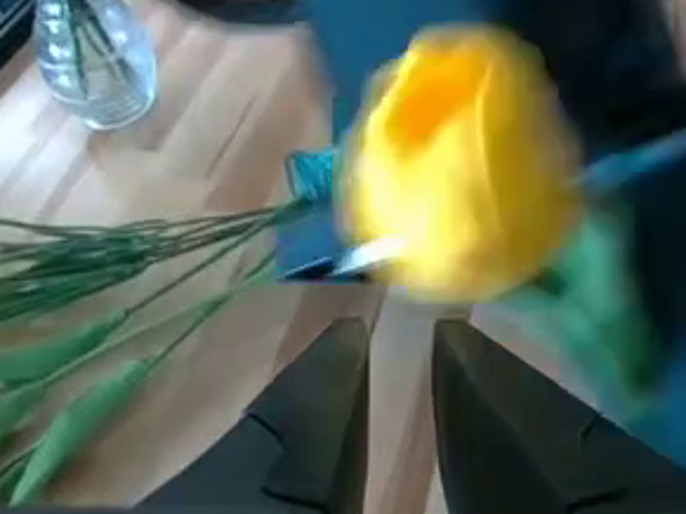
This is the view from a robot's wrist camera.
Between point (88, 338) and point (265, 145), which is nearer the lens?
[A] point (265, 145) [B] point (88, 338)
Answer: [B] point (88, 338)
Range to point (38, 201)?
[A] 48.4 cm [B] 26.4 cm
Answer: [A] 48.4 cm
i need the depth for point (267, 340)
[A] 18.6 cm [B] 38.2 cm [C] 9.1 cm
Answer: [B] 38.2 cm
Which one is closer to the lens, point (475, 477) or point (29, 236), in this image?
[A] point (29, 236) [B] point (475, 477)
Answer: [B] point (475, 477)
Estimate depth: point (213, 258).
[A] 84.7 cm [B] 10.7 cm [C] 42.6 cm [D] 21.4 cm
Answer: [C] 42.6 cm
